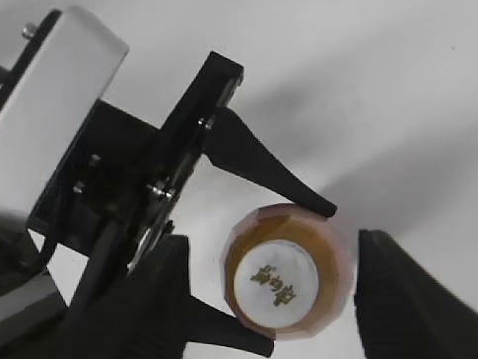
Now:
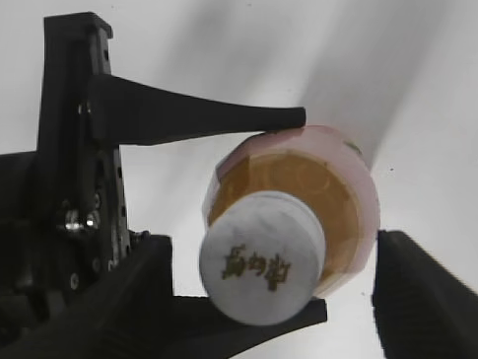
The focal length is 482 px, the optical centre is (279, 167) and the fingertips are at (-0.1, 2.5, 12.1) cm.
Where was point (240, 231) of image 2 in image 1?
[279, 258]
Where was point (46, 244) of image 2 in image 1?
[134, 192]
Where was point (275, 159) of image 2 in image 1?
[304, 227]
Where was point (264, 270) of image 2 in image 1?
[278, 290]
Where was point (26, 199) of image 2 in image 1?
[138, 155]
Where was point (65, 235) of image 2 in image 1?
[146, 193]
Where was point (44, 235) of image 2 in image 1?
[138, 186]
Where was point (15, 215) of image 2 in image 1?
[129, 161]
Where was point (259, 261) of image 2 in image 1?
[278, 283]
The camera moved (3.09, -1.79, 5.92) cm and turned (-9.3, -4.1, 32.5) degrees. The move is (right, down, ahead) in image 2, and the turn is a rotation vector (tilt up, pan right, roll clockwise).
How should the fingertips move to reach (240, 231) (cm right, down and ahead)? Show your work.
In image 1: (279, 258)
Lens distortion: small
With the camera's turn undone = (279, 258) rotated by (9.3, 4.1, -32.5) degrees = (339, 159)
Shift in x = 339 − 240 = 99 px
Pixels from centre = 339 − 279 = 60 px
Depth = (focal length × move right − pixels from centre × move ahead) ÷ shift = (482 × 3.09 − 60 × 5.92) ÷ 99 = (1489.38 − 355.2) ÷ 99 = 1134.18 ÷ 99 = 11.5 cm
Right of the camera = (x − centre x) × depth ÷ focal length = (240 − 279) × 11.5 ÷ 482 = -0.9 cm
Down from the camera = (y − centre y) × depth ÷ focal length = (231 − 167) × 11.5 ÷ 482 = 1.5 cm
Offset = (right, down, depth) − fingertips = (-0.9, 1.5, 11.5) − (-0.1, 2.5, 12.1) = (-0.8, -1.0, -0.6) cm
Between the fingers? maybe
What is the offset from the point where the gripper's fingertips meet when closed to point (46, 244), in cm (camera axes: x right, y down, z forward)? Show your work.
In image 1: (134, 192)
Lens distortion: small
With the camera's turn undone = (134, 192) rotated by (9.3, 4.1, -32.5) degrees = (184, 181)
Shift in x = 184 − 46 = 138 px
Pixels from centre = 184 − 279 = -95 px
Depth = (focal length × move right − pixels from centre × move ahead) ÷ shift = (482 × 3.09 − (-95) × 5.92) ÷ 138 = (1489.38 − (-562.4)) ÷ 138 = 2051.78 ÷ 138 = 14.9 cm
Right of the camera = (x − centre x) × depth ÷ focal length = (46 − 279) × 14.9 ÷ 482 = -7.2 cm
Down from the camera = (y − centre y) × depth ÷ focal length = (244 − 167) × 14.9 ÷ 482 = 2.4 cm
Offset = (right, down, depth) − fingertips = (-7.2, 2.4, 14.9) − (-0.1, 2.5, 12.1) = (-7.1, -0.1, 2.8) cm
Between the fingers? no
